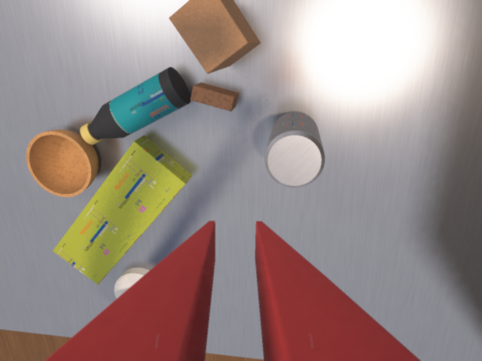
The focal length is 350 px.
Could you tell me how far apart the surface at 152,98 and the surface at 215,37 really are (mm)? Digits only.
148
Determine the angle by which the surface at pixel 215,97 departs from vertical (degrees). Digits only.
90
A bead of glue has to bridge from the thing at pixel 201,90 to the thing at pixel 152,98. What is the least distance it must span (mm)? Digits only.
8
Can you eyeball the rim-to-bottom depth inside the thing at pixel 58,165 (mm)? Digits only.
45
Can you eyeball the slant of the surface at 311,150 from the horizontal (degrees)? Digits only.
0
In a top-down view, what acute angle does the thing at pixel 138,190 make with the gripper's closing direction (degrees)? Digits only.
50
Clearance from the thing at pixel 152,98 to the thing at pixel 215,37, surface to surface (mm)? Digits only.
62
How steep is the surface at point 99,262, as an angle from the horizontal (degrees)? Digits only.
0
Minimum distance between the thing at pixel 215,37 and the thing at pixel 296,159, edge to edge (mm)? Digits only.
94
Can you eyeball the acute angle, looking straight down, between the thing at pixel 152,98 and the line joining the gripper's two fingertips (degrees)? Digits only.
28
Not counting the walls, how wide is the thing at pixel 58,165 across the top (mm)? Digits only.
92
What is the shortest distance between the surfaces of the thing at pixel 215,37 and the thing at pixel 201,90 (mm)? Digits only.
31
